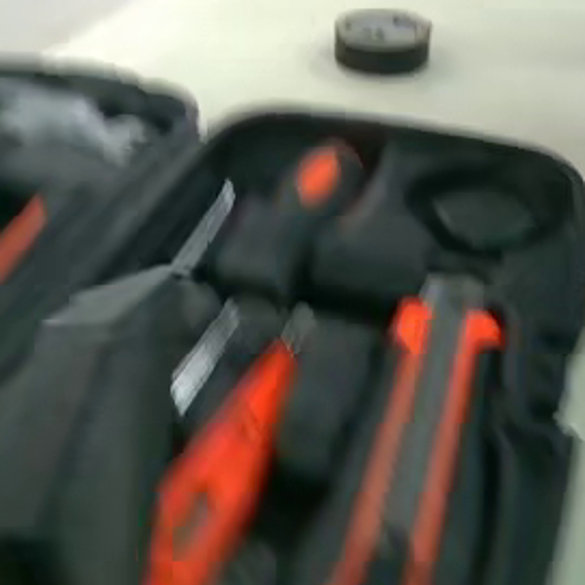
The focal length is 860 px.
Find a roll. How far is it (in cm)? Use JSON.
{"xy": [381, 42], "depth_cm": 43.6}
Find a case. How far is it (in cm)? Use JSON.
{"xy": [305, 378], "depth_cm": 22.1}
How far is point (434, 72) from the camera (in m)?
0.441
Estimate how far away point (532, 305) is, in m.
0.245
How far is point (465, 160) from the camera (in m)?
0.320
